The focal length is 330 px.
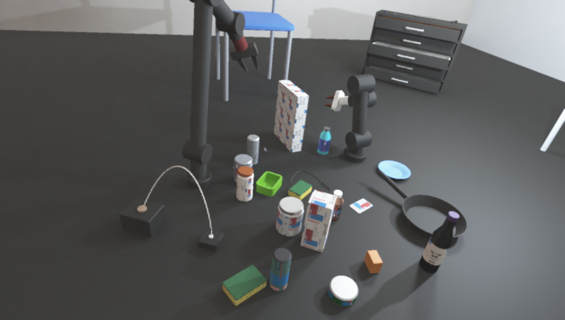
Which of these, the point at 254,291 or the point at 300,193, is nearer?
the point at 254,291

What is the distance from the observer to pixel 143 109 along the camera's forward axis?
1874 millimetres

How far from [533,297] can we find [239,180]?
1.036 meters

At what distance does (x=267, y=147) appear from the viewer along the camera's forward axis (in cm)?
166.1

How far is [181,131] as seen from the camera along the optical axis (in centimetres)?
170.7

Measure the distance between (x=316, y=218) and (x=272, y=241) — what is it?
19.4 cm

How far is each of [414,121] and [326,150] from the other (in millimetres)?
781

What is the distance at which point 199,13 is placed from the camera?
1.058m

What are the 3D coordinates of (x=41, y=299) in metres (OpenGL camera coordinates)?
(-0.645, -0.374, -0.887)

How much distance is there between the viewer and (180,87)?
2.190 metres

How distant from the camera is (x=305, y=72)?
2.705m

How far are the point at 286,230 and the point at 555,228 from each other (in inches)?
43.60

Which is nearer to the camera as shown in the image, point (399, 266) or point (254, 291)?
point (254, 291)

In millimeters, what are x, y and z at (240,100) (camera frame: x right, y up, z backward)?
(-269, 380, -2110)

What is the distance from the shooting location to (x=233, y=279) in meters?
0.961

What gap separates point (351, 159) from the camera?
160.5 centimetres

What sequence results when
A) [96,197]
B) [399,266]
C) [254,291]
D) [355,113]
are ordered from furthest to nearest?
[355,113], [96,197], [399,266], [254,291]

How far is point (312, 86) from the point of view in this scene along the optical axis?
2.448 m

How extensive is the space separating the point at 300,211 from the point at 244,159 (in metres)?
0.365

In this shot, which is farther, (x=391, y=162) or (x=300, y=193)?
(x=391, y=162)

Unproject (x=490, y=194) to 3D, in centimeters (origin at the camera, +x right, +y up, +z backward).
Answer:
(94.2, -15.5, -149.9)

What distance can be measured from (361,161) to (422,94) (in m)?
1.254

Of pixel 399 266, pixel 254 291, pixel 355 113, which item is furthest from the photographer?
pixel 355 113
